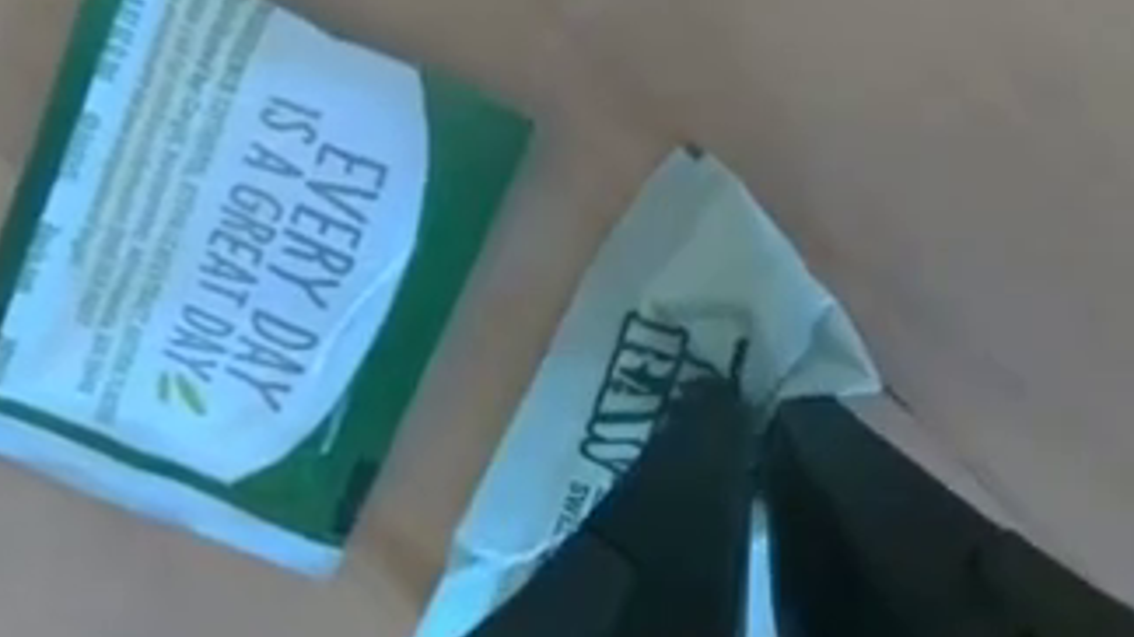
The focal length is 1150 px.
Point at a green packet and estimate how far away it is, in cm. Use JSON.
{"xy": [264, 183], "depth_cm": 10.6}
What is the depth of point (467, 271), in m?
0.11
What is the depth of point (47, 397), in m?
0.11
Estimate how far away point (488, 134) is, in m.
0.11
